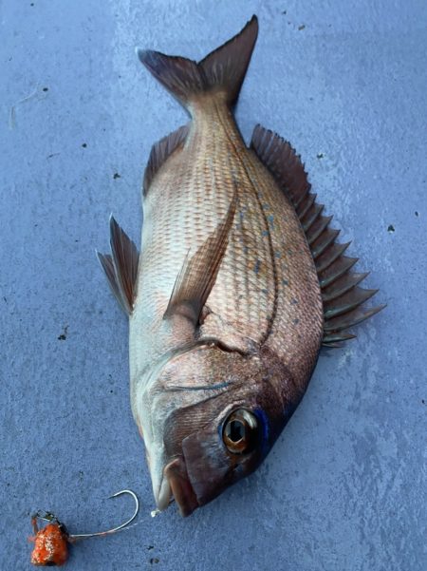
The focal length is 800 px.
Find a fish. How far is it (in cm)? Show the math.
Location: (223, 286)
Endpoints: (212, 499), (253, 16)
Span in pixels = √((253 - 212)² + (499 - 16)²) = 485 px
Real span ≈ 31.0 cm
Depth = focal length × real span / span in pixels = 800 × 31.0 / 485 = 51.1 cm
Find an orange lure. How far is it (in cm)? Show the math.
Location: (62, 538)
Endpoints: (32, 550), (139, 504)
Span in pixels = √((139 - 32)² + (550 - 504)²) = 116 px
Real span ≈ 7.4 cm
Depth = focal length × real span / span in pixels = 800 × 7.4 / 116 = 51.0 cm
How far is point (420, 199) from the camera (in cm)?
61.5
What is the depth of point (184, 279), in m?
0.49
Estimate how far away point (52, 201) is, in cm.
60.4
